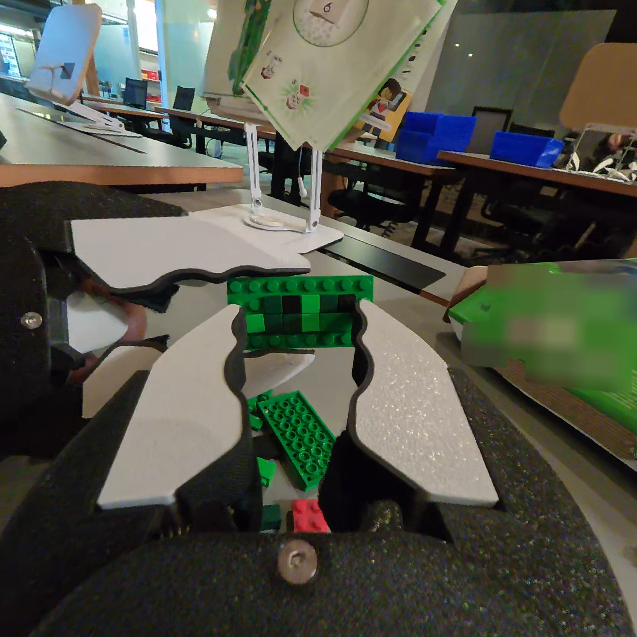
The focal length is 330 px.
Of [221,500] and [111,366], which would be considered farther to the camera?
[111,366]

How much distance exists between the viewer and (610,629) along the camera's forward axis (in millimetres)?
47

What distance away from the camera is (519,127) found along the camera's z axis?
2474 millimetres

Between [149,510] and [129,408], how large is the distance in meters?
0.028

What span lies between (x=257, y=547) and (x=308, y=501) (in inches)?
5.04

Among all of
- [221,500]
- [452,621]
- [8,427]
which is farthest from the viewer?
[8,427]

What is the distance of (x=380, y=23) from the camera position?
37.5 centimetres

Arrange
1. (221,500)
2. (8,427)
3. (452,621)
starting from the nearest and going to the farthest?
(452,621), (221,500), (8,427)

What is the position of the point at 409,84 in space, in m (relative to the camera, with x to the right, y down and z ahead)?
(0.097, -0.253, 0.382)

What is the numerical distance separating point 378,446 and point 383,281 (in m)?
0.392

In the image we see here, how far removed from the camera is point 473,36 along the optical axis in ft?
10.582

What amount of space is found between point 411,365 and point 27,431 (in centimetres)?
13.0

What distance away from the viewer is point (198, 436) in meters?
0.071

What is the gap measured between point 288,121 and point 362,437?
16.32 inches

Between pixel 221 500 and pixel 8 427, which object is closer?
pixel 221 500

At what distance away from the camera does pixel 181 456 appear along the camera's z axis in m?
0.067

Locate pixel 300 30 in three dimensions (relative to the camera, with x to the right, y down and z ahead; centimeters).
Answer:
(-2.2, -32.5, 39.4)

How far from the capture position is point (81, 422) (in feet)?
0.376

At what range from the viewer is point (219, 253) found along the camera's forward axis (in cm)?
13.4

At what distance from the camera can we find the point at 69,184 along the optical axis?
11.7cm

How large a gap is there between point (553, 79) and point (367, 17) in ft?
12.267

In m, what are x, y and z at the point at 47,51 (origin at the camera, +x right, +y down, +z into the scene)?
(-0.742, -0.723, 0.908)
